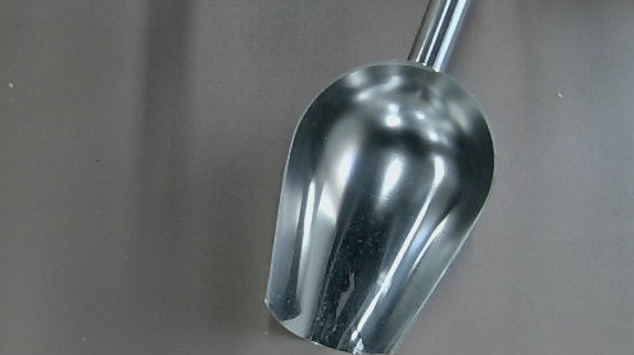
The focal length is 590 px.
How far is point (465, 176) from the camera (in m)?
0.293
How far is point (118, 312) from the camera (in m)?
0.320
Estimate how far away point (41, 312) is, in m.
0.321
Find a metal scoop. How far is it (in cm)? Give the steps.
Location: (386, 223)
Opposite edges: (306, 111), (493, 152)
Span in the image = sqrt((493 - 306)^2 + (152 - 111)^2) = 191 px
Actual span: about 9.3 cm
Depth = focal length * actual span / span in the image = 590 * 9.3 / 191 = 28.7 cm
